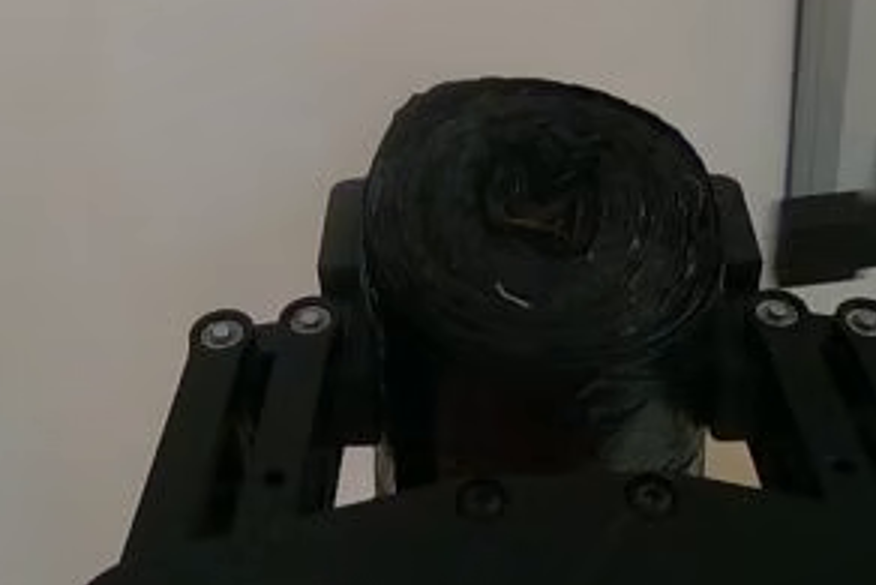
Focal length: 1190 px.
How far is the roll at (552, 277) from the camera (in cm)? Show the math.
Physical span ≈ 4.7 cm
Opposite edges: (366, 287), (725, 268)
Span in the image = √((725 − 366)² + (287 − 268)²) = 360 px
Distance from the camera = focal length × physical span / span in the image = 1190 × 4.7 / 360 = 15.5 cm
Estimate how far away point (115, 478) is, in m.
0.325
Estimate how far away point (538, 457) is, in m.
0.152
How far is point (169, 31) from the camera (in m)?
0.293
